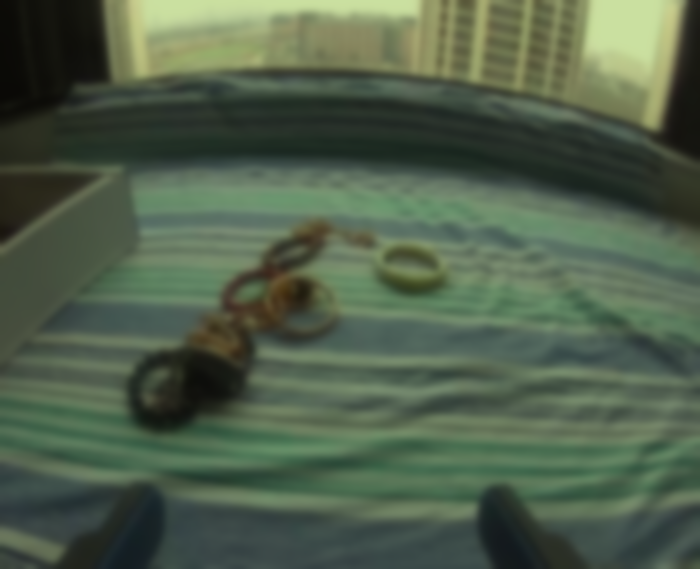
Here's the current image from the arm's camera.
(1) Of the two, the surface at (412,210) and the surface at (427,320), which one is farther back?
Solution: The surface at (412,210).
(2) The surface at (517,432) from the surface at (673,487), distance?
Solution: 14.8 centimetres.
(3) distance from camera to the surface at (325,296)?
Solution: 43.9 centimetres.
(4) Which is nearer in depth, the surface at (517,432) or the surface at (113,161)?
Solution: The surface at (517,432).
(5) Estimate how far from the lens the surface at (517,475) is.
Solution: 28.3 centimetres.
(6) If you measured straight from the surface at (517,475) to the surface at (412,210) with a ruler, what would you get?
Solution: 39.6 centimetres.
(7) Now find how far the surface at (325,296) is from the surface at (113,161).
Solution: 58.1 centimetres.
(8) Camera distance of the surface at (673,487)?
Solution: 26.7 centimetres.
